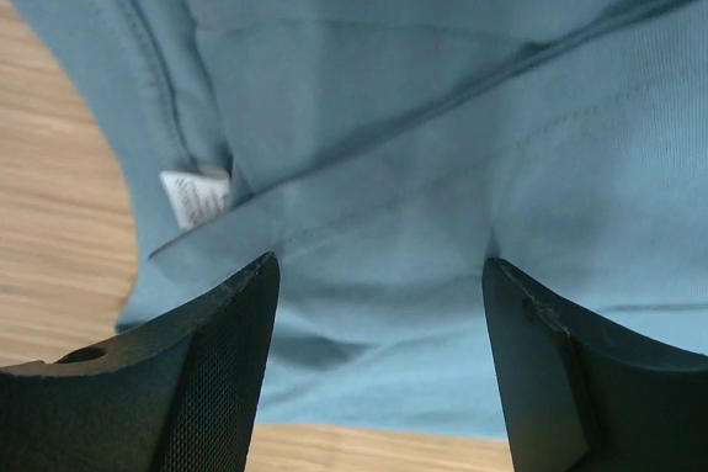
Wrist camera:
[request] 9.8mm forward along the gripper axis — would that still leave it short of the blue cloth seen at <431, 93>?
[reply] yes
[request] Does the hand's line of travel pass the blue cloth seen at <431, 93> at a distance of 30mm or less?
[reply] no
